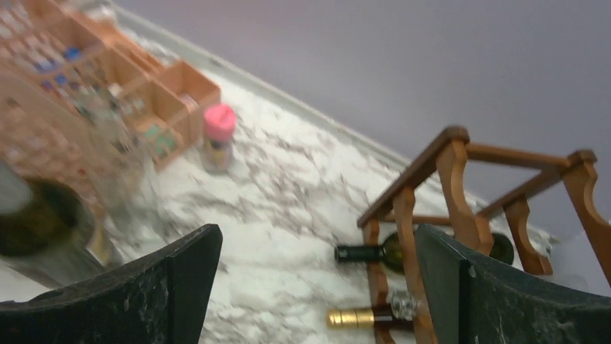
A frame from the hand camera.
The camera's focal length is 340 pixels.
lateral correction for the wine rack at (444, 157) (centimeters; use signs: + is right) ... +13.4
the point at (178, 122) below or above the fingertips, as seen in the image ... above
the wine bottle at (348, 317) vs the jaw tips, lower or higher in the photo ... lower
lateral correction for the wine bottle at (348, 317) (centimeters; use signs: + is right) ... +3.0
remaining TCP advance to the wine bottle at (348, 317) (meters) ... 0.078
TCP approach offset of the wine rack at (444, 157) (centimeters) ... 19.1
